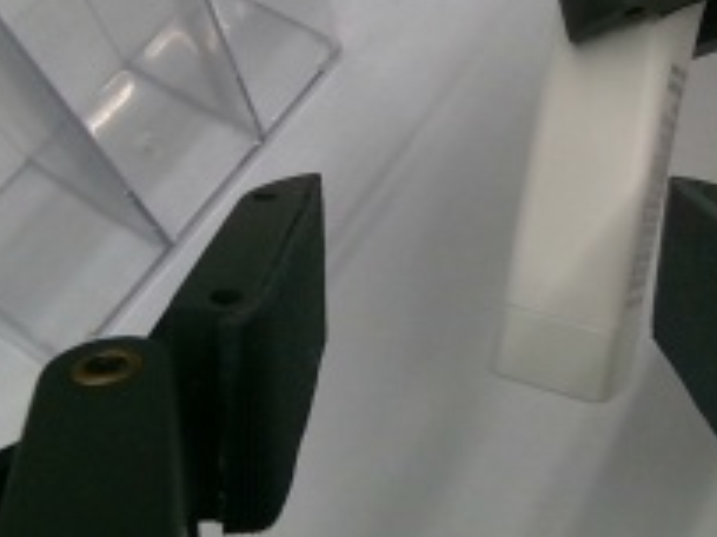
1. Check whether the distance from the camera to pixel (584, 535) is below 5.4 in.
No.
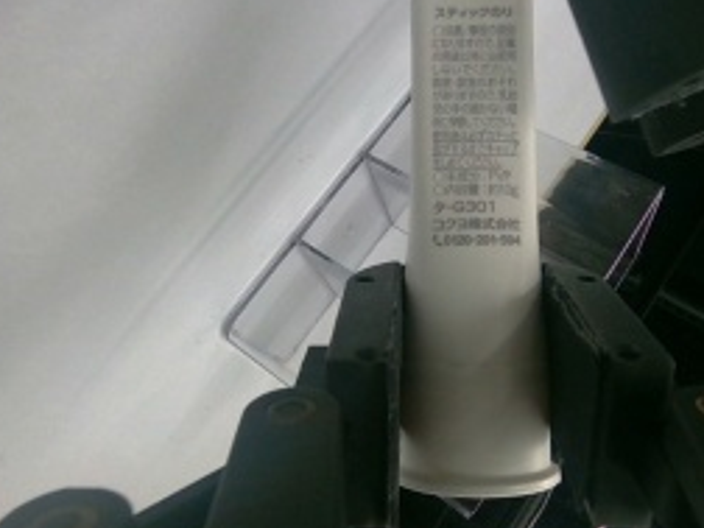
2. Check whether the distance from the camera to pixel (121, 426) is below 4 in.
No.
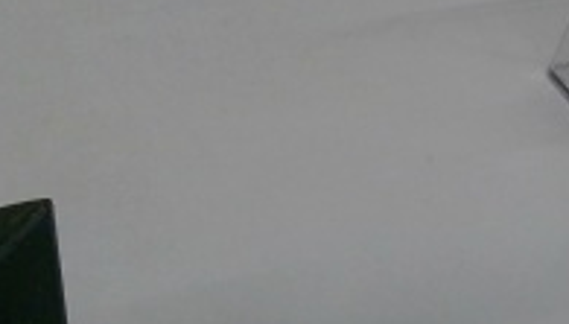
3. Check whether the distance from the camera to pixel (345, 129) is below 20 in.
Yes.
